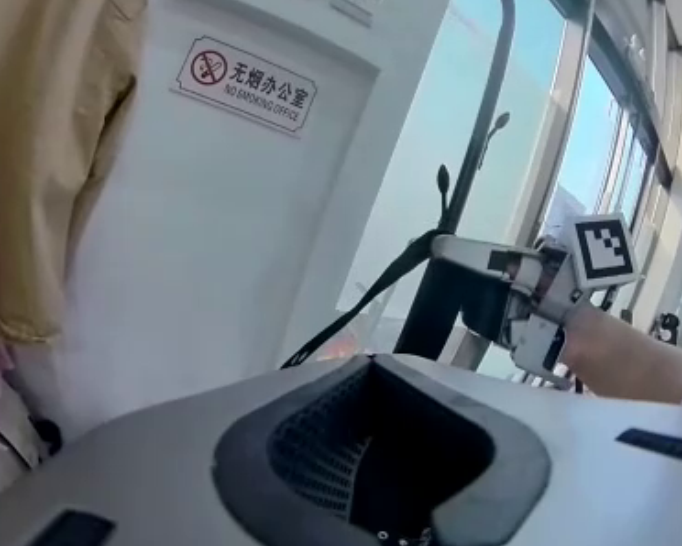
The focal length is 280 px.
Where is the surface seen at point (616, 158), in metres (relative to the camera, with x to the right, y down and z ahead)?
(1.874, -0.705, 1.241)

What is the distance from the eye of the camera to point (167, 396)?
2.002ft

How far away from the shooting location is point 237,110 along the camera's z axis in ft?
1.445

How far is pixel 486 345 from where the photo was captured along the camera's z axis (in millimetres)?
1384

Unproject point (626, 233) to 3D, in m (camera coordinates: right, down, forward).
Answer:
(0.253, -0.024, 0.173)

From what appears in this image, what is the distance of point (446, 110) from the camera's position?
2.903ft

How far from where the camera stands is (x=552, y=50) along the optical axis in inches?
35.68

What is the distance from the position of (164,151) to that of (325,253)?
1.207 ft

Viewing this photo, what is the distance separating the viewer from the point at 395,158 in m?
0.899

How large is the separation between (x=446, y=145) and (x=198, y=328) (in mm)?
1004

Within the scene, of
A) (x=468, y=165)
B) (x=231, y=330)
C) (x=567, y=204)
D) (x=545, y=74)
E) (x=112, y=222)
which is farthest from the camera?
(x=567, y=204)

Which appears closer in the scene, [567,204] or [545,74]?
[545,74]

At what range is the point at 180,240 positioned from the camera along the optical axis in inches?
19.57

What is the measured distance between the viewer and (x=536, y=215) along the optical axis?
1.131 m

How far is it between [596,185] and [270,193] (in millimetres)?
2010

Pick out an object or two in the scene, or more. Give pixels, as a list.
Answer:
- strap [373, 292]

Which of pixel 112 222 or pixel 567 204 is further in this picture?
pixel 567 204

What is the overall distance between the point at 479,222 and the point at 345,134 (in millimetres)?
868
